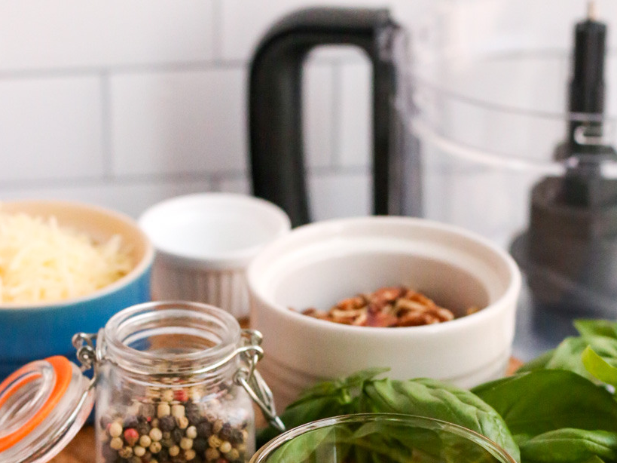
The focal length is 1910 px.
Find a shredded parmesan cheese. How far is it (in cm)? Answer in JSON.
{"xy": [22, 262], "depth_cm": 74.3}
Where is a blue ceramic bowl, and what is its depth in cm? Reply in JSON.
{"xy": [10, 328], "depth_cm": 72.6}
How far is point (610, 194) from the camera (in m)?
0.836
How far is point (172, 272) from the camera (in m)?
0.814
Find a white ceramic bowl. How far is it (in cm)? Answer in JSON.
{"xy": [369, 269], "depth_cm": 76.5}
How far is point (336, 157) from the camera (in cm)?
98.1
